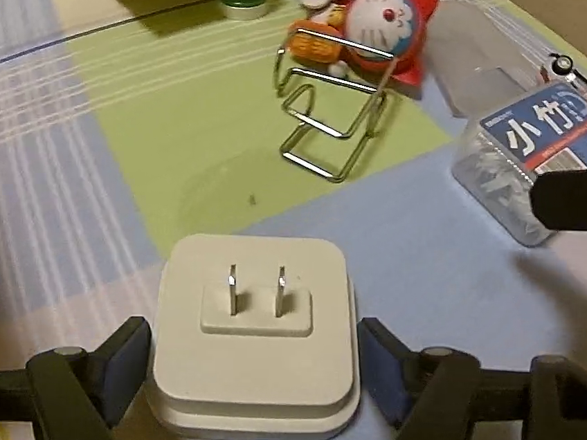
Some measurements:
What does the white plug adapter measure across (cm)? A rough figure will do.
5 centimeters.
